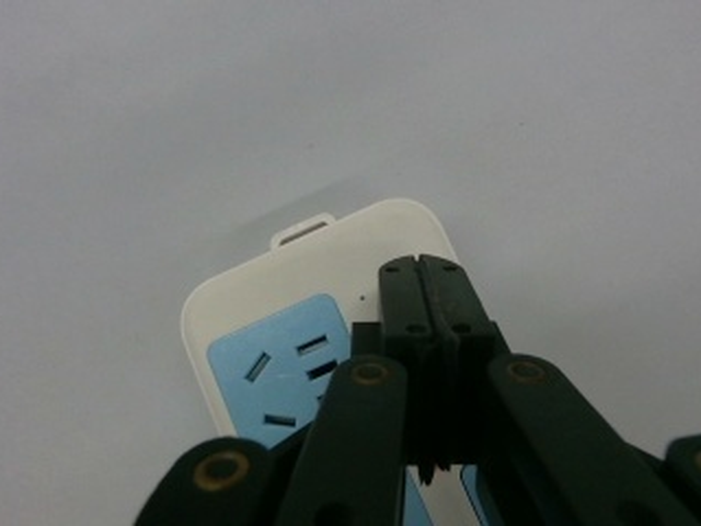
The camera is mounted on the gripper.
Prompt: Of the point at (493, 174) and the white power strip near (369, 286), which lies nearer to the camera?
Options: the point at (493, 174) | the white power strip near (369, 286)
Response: the white power strip near (369, 286)

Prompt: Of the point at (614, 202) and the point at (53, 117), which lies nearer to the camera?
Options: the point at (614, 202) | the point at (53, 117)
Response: the point at (614, 202)

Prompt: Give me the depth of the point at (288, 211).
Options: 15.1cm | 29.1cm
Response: 15.1cm

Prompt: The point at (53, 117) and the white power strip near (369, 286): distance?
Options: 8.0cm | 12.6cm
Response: 12.6cm

